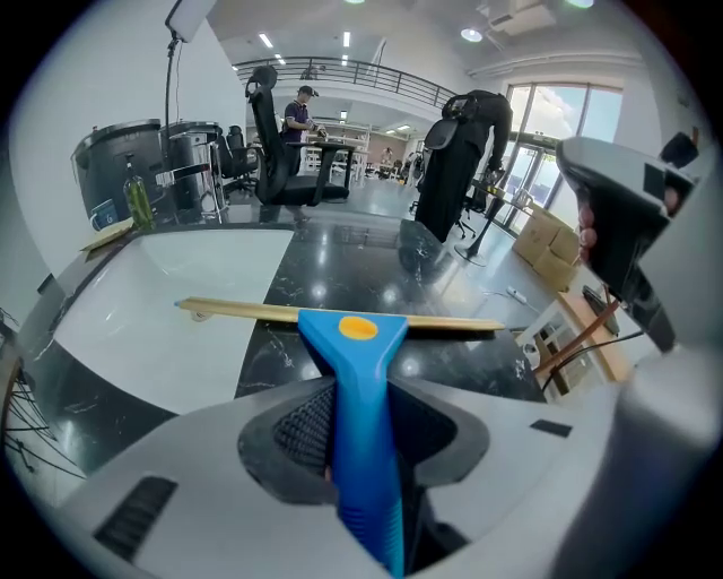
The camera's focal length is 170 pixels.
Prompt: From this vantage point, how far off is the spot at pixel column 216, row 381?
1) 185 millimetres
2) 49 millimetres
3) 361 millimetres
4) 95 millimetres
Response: 4)

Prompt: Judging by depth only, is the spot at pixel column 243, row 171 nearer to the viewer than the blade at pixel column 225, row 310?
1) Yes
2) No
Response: 2)

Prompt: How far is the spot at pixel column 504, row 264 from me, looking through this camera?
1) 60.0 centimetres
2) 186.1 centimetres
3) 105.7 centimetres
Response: 2)

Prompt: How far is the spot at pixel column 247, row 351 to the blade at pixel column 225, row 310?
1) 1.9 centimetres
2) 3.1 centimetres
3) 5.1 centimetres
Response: 3)

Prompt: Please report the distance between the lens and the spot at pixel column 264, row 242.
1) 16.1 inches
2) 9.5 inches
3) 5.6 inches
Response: 2)

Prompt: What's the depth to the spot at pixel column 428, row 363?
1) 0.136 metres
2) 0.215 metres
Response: 1)

